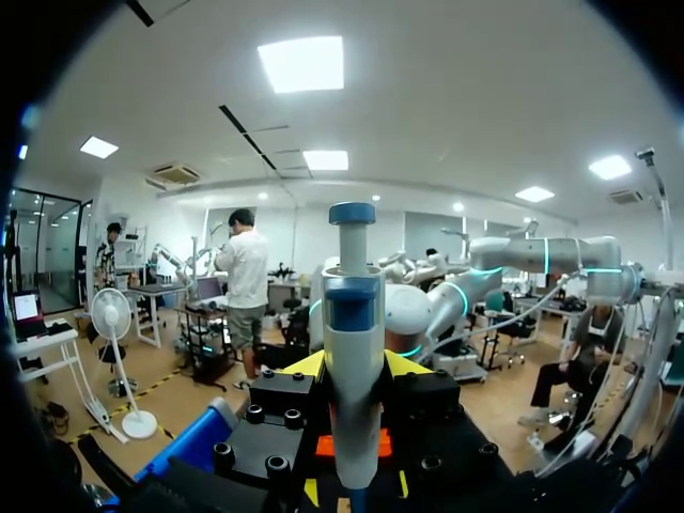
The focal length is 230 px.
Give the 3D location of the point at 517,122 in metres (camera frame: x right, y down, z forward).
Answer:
(1.608, -1.417, 1.424)

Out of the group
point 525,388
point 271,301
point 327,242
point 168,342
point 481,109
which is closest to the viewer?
point 481,109

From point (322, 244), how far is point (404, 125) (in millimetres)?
3579

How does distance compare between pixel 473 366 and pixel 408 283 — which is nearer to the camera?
pixel 408 283

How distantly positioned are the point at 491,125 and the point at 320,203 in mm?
4059

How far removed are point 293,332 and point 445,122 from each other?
97.02 inches

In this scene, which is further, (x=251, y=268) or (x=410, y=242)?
(x=410, y=242)

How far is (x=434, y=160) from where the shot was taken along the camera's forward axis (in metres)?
2.770

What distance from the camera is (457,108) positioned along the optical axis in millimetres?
1534

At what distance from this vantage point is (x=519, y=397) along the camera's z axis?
4.921ft

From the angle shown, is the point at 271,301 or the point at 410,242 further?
the point at 410,242

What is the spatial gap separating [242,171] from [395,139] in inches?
99.07

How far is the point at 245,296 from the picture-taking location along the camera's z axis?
1551 mm

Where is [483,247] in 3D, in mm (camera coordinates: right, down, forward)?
(378, -58, 578)

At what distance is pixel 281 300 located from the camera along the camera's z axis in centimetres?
401.4

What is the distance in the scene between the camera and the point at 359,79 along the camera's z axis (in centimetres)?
133.9

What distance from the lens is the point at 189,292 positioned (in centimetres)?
219.9

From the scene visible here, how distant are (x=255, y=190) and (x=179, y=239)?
8.545 ft

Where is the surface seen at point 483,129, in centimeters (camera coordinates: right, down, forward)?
(136.3, -143.8, 175.7)

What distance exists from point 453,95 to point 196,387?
3452 millimetres

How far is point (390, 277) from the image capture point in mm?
1826

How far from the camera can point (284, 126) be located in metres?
2.032

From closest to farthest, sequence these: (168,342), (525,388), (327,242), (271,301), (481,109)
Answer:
(481,109) < (525,388) < (168,342) < (271,301) < (327,242)
